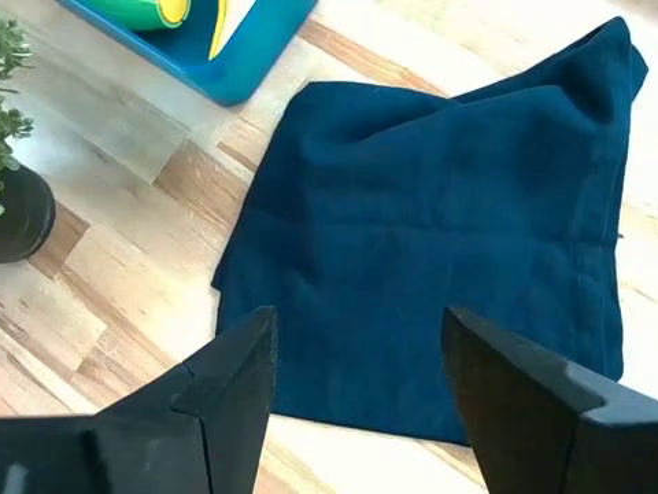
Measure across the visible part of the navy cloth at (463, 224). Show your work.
Real size ~ 21.6 cm
Edge pixels: (243, 206), (618, 237)
Size in pixels = sqrt((618 - 243)**2 + (237 - 206)**2) = 376 px
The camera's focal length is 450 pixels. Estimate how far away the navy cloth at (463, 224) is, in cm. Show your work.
Distance from the camera = focal length * real size / size in pixels = 450 * 21.6 / 376 = 25.9 cm
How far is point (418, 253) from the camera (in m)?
0.255
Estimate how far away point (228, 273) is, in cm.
26.9
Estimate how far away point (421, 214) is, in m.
0.254
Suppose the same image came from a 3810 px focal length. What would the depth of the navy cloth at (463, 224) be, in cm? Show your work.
Distance from the camera = focal length * real size / size in pixels = 3810 * 21.6 / 376 = 218.9 cm
